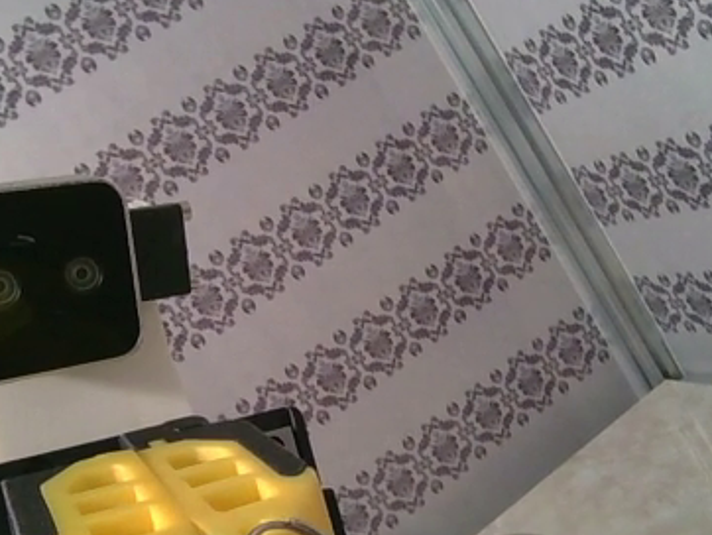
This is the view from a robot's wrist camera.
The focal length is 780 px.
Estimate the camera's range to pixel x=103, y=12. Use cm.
About 71.8 cm from the camera.

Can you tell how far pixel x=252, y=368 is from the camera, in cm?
Roughly 74.8 cm.

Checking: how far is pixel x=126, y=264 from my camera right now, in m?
Approximately 0.176 m.

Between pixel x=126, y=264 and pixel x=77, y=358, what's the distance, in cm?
About 2.5 cm.

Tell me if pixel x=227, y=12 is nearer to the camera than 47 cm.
no

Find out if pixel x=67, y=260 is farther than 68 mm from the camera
yes

